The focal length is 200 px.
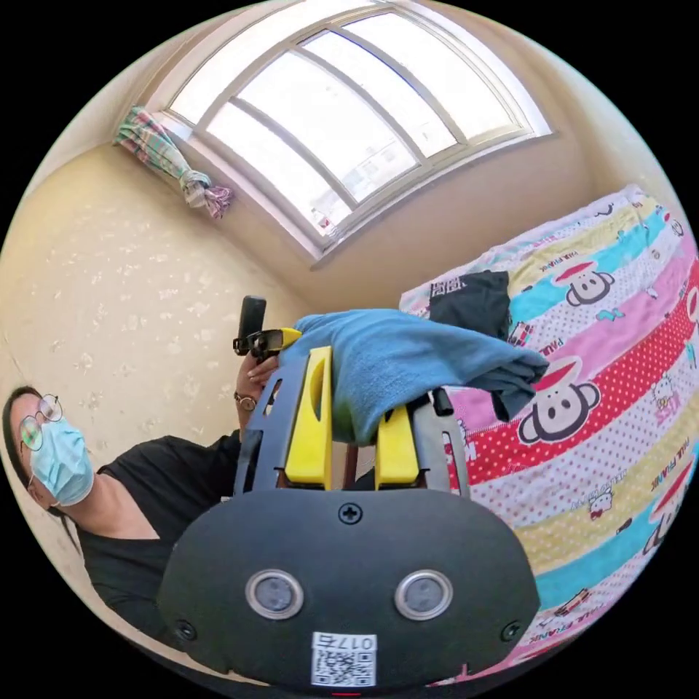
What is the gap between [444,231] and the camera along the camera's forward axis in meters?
0.928

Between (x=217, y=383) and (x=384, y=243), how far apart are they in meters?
1.120

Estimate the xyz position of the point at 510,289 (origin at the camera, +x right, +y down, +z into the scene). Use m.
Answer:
(0.508, -0.207, 0.484)

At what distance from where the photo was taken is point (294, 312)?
1.312 metres

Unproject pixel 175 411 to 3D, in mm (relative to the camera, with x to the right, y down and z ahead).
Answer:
(-623, 200, 570)

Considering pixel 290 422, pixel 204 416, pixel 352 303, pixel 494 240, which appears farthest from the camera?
pixel 352 303

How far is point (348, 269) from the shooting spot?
1208 millimetres

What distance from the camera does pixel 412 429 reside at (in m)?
0.074

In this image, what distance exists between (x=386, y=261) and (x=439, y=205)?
1.476 feet

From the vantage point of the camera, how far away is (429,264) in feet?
3.561

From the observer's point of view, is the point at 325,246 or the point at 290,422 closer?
the point at 290,422

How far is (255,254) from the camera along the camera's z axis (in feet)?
3.829

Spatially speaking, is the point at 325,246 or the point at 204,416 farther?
the point at 325,246

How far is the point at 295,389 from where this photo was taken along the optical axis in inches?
3.47

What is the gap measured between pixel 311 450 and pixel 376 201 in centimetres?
129.7

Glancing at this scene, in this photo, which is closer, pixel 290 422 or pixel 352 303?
pixel 290 422

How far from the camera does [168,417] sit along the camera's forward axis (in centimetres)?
54.4

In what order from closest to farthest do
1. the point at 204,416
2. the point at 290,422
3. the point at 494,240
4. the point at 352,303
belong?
1. the point at 290,422
2. the point at 204,416
3. the point at 494,240
4. the point at 352,303

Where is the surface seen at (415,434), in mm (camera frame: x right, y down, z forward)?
(26, 29, 71)

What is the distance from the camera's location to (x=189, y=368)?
0.673 metres

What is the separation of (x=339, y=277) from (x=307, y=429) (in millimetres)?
1305

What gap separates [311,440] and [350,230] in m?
1.249
